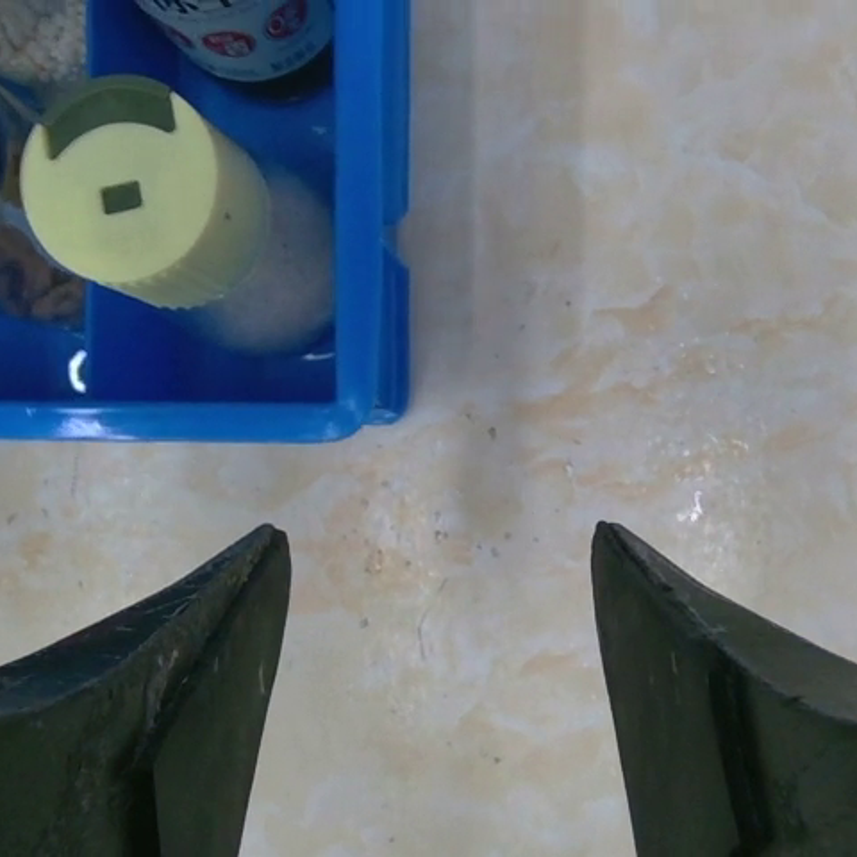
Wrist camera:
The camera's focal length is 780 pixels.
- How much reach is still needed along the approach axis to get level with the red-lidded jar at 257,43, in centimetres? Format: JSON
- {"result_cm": 15.7}
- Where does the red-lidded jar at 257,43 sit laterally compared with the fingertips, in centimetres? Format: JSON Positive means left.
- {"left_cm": 5.7}
